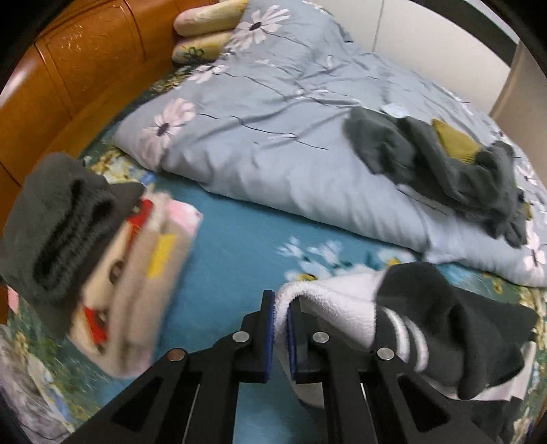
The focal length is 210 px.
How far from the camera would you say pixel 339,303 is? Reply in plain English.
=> Looks like 4.5 inches.
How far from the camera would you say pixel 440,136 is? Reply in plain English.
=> Looks like 12.0 inches.
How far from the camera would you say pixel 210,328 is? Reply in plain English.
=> Looks like 9.6 inches.
